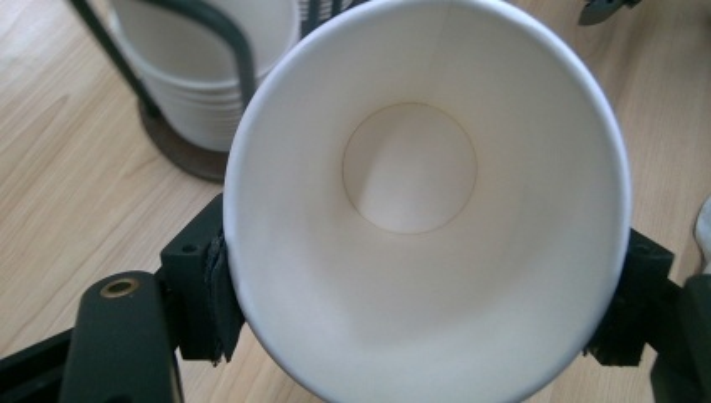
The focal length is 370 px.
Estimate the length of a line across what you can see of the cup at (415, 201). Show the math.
Physical size ≈ 7.5 cm
Edges: (225, 201), (629, 201)
Apparent size = 629 - 225 = 404 px
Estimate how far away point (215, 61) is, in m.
0.14
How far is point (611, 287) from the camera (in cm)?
6.7
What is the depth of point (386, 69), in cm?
8.7
